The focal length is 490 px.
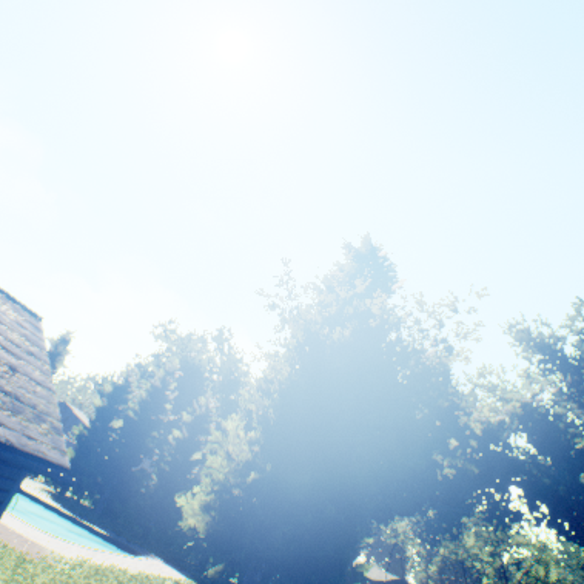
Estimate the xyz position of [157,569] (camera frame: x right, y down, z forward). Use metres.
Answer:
(-7.59, 15.45, 30.20)

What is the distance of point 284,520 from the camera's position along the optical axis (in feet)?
94.6

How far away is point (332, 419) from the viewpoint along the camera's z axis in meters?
30.4

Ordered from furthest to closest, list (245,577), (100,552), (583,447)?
(583,447), (245,577), (100,552)

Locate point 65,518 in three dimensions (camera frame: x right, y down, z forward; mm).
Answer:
(-15573, 15279, 36184)

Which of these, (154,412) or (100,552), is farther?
(154,412)

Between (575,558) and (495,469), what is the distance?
1962cm

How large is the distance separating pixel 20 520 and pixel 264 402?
15.2 meters

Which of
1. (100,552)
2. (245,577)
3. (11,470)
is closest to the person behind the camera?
(11,470)

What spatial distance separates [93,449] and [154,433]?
18.3 feet

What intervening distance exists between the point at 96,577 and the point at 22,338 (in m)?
15.3

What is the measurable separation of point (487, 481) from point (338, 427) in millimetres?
22996

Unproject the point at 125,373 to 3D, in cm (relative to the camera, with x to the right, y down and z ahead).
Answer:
(-1663, 785, 5071)

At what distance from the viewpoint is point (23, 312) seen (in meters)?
10.5

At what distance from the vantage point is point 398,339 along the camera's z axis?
28426 mm

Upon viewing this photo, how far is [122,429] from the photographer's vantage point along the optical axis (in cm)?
4680

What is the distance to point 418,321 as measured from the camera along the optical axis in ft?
86.3

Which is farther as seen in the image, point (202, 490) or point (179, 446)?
point (179, 446)

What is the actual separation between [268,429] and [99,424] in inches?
977

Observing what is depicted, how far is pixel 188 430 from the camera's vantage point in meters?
44.9

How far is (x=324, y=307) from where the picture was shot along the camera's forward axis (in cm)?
3533

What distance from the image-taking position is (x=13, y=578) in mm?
15880

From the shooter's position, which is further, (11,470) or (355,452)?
(355,452)
